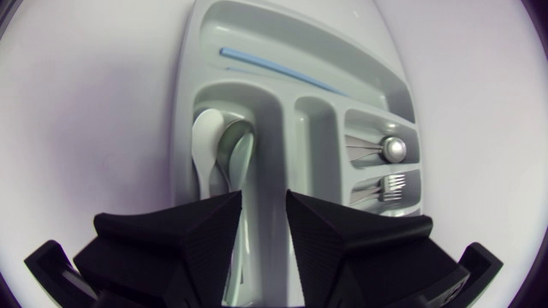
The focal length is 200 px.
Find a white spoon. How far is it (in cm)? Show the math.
Position in the image: (208, 127)
Edges: (197, 179), (212, 108)
Size in the image = sqrt((212 - 197)^2 + (179 - 108)^2) = 73 px
Actual size: about 4.8 cm
Depth = focal length * actual size / size in the image = 200 * 4.8 / 73 = 13.2 cm
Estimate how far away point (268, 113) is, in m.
0.135
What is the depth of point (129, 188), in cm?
10.3
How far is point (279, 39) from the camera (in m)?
0.178
